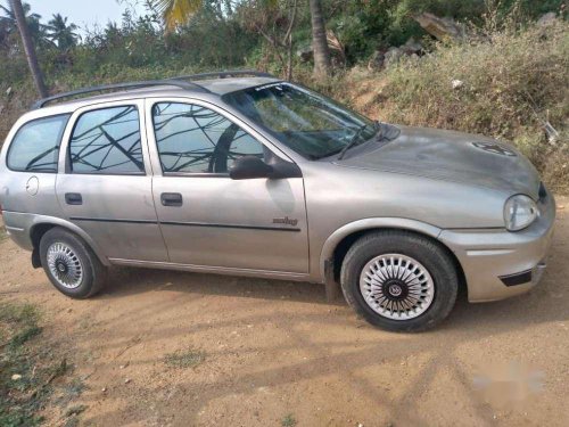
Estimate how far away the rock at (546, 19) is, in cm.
876.6
